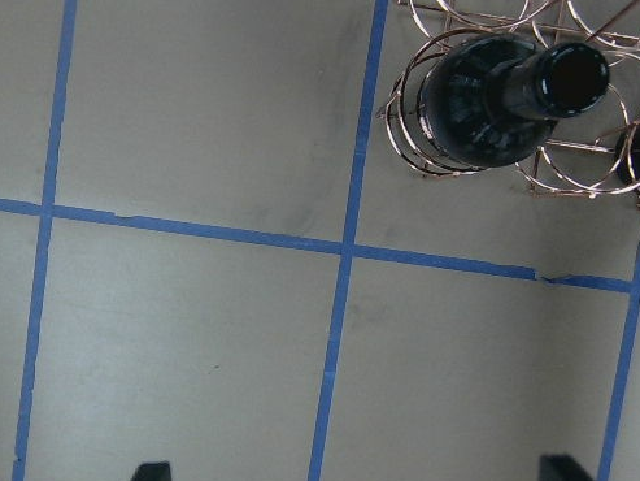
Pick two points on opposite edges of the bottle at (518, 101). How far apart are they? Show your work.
True size ≈ 6.6 cm
Edge pixels: (470, 40), (547, 138)
Size in the image = √((547 - 470)² + (138 - 40)²) = 125 px
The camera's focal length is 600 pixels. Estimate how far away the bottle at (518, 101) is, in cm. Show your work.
Distance = focal length × true size / size in the image = 600 × 6.6 / 125 = 31.7 cm
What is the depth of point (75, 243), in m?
0.49
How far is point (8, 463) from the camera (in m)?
0.50
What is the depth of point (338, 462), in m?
0.50
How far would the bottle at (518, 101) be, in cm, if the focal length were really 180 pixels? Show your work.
Distance = focal length × true size / size in the image = 180 × 6.6 / 125 = 9.5 cm
